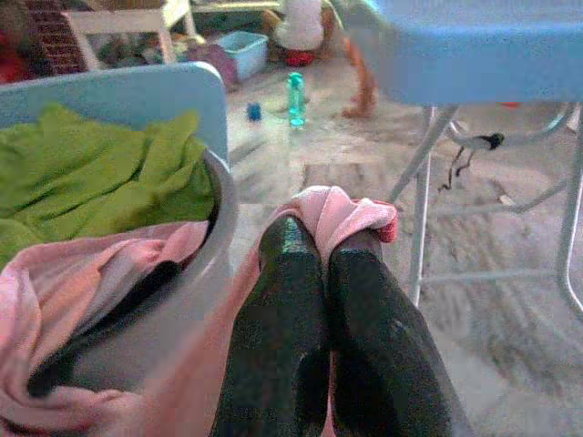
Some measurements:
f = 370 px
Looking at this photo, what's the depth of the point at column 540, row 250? 98.9 cm
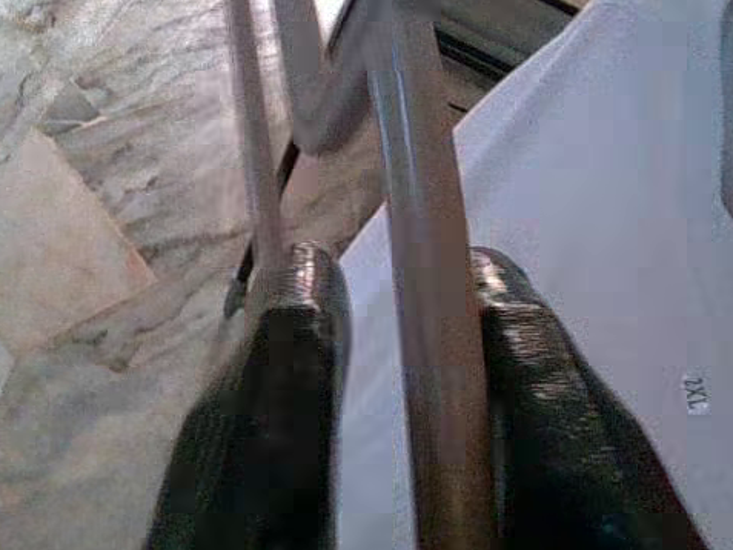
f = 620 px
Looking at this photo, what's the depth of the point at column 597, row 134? 22.4 cm
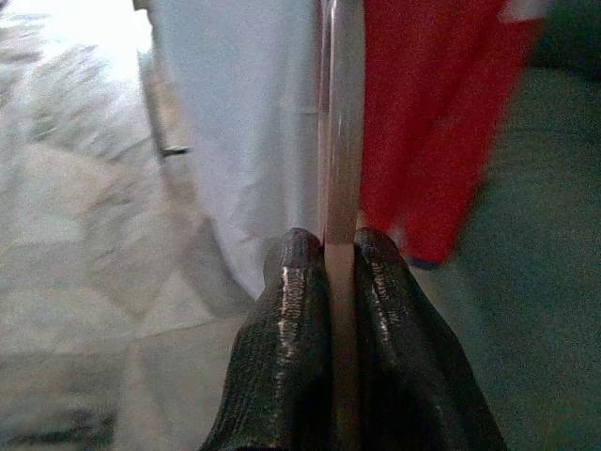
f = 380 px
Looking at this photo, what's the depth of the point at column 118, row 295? 79.8 cm
